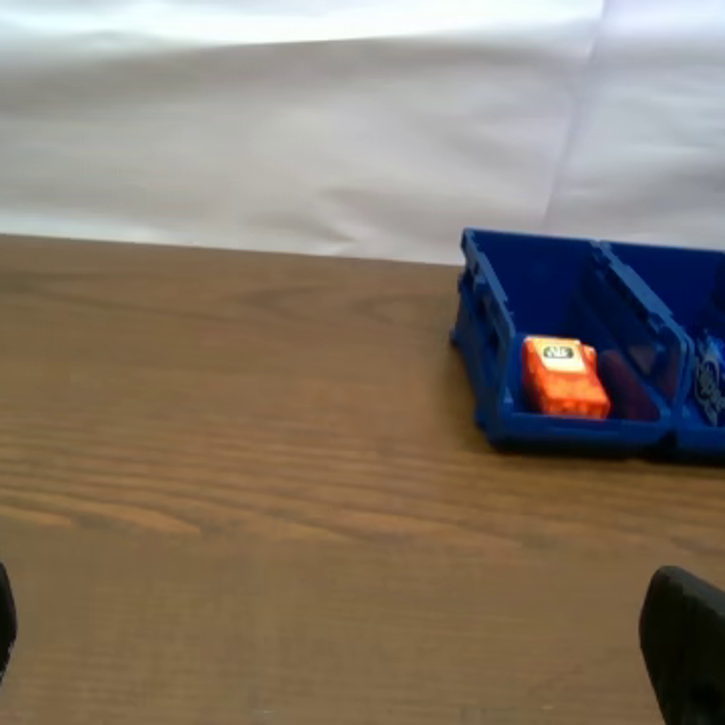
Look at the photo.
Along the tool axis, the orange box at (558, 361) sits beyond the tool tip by 287 mm.
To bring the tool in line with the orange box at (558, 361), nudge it right.
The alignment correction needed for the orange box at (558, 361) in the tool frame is 128 mm to the right and 98 mm down.
